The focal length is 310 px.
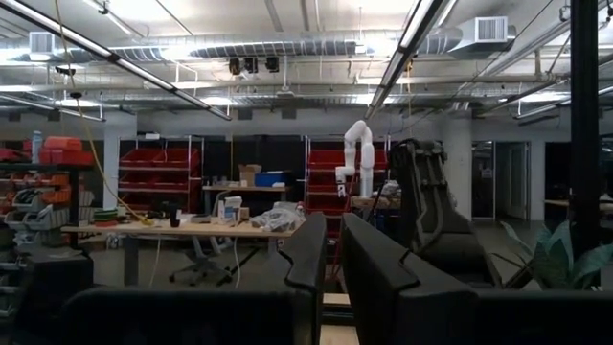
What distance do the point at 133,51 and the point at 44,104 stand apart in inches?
96.65

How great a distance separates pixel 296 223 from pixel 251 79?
3096 millimetres

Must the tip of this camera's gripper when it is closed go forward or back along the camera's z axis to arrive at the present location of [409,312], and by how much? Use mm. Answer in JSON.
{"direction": "back", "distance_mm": 55}

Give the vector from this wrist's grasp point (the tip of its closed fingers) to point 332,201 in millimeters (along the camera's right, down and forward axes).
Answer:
(313, 332, 4024)

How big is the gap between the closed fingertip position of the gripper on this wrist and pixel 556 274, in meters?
0.675

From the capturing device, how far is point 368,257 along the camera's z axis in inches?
2.93

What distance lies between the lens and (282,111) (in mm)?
5124

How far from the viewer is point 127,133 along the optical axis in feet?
16.411

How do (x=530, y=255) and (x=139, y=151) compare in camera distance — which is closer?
(x=530, y=255)

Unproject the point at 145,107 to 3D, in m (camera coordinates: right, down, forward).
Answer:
(-2.754, -1.137, 5.197)

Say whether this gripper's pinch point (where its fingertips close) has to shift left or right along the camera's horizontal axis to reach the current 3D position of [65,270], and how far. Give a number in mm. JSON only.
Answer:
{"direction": "left", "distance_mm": 1442}

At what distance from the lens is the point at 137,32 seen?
3.904m

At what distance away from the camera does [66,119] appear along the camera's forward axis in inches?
200.96

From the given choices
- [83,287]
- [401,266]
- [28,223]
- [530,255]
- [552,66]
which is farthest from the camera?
[552,66]

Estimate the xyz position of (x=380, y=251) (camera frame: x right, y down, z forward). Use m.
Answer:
(0.017, 0.018, 0.075)

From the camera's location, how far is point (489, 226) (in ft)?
15.707

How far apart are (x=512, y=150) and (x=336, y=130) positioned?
2861 mm

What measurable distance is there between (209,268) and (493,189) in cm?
438.8

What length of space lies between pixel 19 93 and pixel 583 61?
6.695 m

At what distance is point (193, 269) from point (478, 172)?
14.506 feet

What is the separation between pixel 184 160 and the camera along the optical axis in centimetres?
469.8

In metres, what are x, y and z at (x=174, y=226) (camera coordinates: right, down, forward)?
(-0.997, 0.383, 2.306)

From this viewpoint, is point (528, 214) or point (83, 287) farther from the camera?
point (528, 214)

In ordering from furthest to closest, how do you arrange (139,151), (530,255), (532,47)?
(139,151), (532,47), (530,255)

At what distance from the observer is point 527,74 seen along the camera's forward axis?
4138 millimetres

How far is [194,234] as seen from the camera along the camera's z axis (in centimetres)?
218.7
